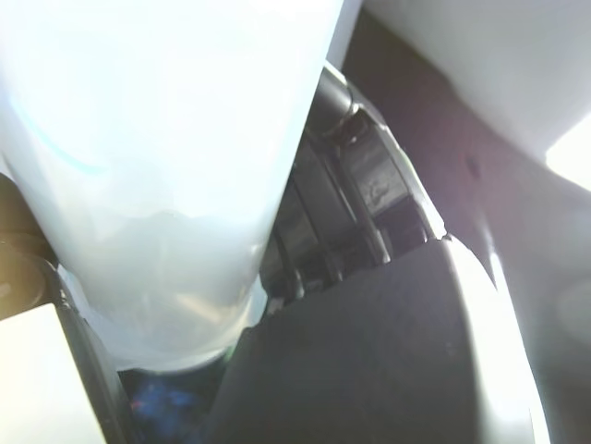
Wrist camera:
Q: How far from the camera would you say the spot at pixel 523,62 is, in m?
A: I'd say 0.367 m.
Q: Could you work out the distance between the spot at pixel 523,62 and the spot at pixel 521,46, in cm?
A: About 1.9 cm, straight-line.
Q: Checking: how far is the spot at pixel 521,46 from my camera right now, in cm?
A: Roughly 35.6 cm from the viewpoint.
